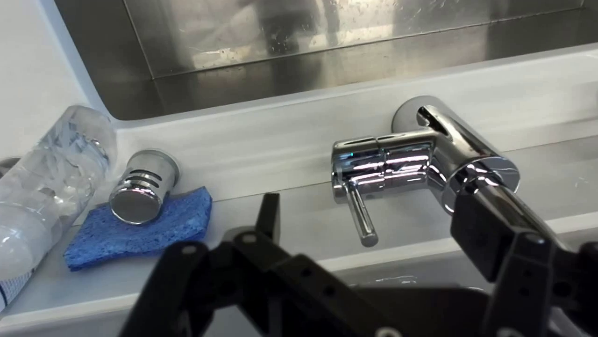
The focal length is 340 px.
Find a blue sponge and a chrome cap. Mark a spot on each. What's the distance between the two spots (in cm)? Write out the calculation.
Blue sponge: at (187, 220), depth ≈ 27.9 cm
Chrome cap: at (145, 187), depth ≈ 26.8 cm
Difference across the image ≈ 4.0 cm
Depth difference = 27.9 - 26.8 = 1.1 cm
Total distance = sqrt(difference across the image^2 + depth difference^2) = sqrt(4.0^2 + 1.1^2) = 4.1 cm
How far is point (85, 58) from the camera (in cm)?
28.3
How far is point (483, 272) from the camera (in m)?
0.13
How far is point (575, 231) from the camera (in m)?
0.27
